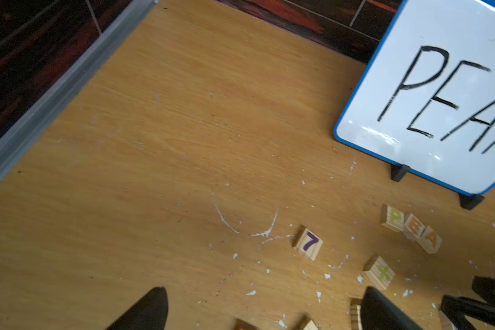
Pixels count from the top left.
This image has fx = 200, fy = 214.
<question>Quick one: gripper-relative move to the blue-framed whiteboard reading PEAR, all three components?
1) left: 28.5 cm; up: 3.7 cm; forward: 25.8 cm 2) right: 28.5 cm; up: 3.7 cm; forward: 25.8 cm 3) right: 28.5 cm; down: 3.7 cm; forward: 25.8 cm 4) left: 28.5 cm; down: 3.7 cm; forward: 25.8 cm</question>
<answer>2</answer>
